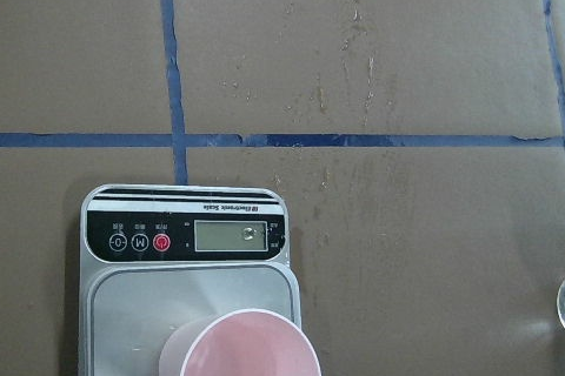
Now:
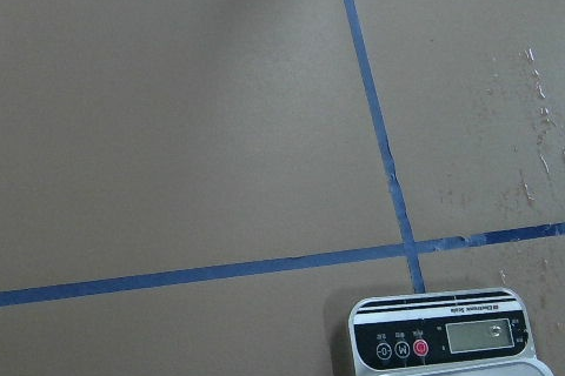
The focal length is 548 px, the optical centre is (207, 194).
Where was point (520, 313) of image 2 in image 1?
[281, 217]
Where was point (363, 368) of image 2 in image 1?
[89, 258]
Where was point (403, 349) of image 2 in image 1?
[140, 242]
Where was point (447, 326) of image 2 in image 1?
[196, 222]
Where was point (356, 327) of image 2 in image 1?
[89, 213]
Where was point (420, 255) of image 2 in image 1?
[189, 149]
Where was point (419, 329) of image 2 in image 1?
[163, 223]
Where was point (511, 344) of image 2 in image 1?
[264, 249]
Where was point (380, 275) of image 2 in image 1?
[139, 165]
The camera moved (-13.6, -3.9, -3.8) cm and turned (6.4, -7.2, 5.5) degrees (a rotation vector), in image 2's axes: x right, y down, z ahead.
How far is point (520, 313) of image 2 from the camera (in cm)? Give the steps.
Match in image 1: (281, 217)
Lens distortion: small
Corrected for the turn = (281, 217) rotated by (-6.4, 7.2, -5.5) degrees = (359, 269)
Shift in x = 359 − 520 = -161 px
Pixels from centre = 359 − 207 = 152 px
Depth = (focal length × move right − pixels from centre × move ahead) / shift = (548 × (-13.6) − 152 × (-3.8)) / (-161) = (-7452.8 − (-577.6)) / (-161) = -6875.2 / (-161) = 42.7 cm
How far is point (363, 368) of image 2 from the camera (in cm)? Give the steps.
Match in image 1: (89, 258)
Lens distortion: small
Corrected for the turn = (89, 258) rotated by (-6.4, 7.2, -5.5) degrees = (167, 327)
Shift in x = 167 − 363 = -196 px
Pixels from centre = 167 − 207 = -40 px
Depth = (focal length × move right − pixels from centre × move ahead) / shift = (548 × (-13.6) − (-40) × (-3.8)) / (-196) = (-7452.8 − 152) / (-196) = -7604.8 / (-196) = 38.8 cm
